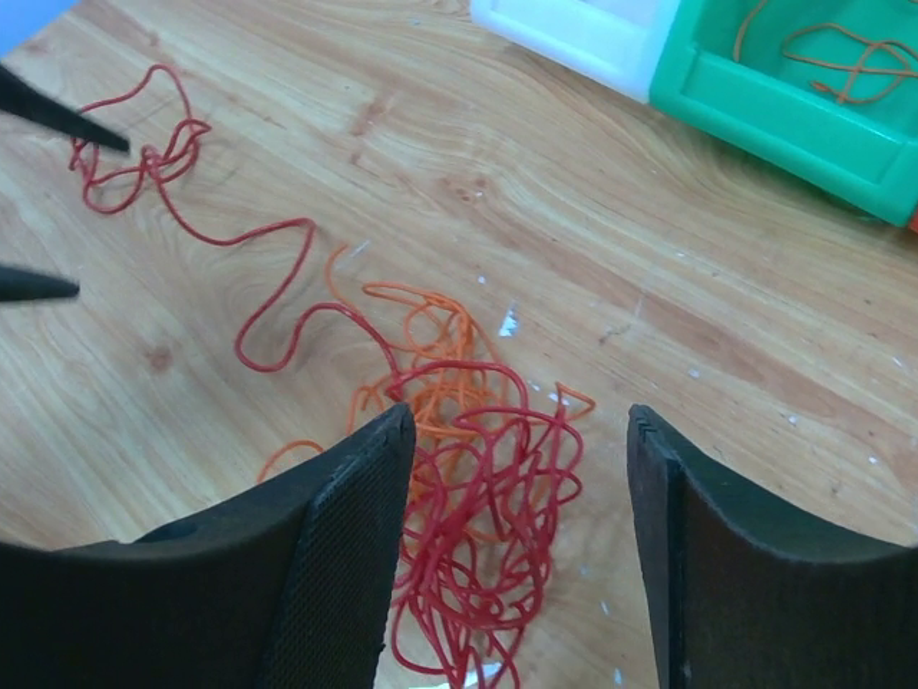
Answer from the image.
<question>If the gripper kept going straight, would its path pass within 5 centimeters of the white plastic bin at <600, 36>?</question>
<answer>Yep.</answer>
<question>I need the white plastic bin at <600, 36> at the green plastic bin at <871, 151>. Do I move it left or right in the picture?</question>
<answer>Right.</answer>
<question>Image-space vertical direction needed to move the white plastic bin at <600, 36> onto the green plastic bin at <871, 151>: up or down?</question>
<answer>Down.</answer>
